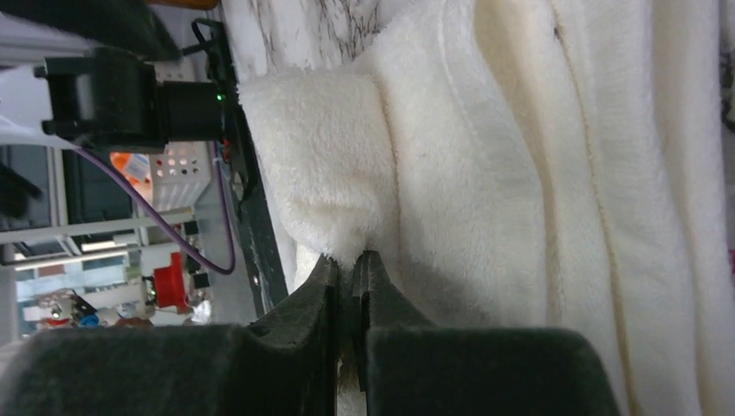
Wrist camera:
1. Estimate the distance from the camera to the spot at (706, 395).
A. 7.9 cm B. 4.4 cm
A.
2. Which sits closer to the camera, the spot at (676, 169) or the spot at (214, 134), in this frame?
A. the spot at (676, 169) B. the spot at (214, 134)
A.
3. Is the spot at (462, 156) less than 18 cm out from the lens?
A. Yes B. No
A.
